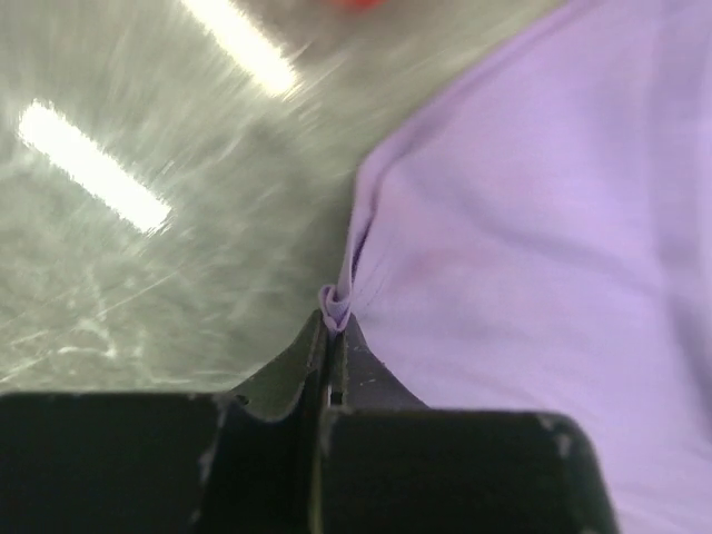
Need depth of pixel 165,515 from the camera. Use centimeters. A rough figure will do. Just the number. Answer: 3
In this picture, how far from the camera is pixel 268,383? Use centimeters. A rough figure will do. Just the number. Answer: 9
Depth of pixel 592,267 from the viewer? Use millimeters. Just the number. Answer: 258
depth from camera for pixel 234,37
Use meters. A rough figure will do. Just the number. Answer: 0.18
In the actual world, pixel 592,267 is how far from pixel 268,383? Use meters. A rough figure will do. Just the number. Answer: 0.24
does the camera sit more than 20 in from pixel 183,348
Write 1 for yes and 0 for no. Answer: 0
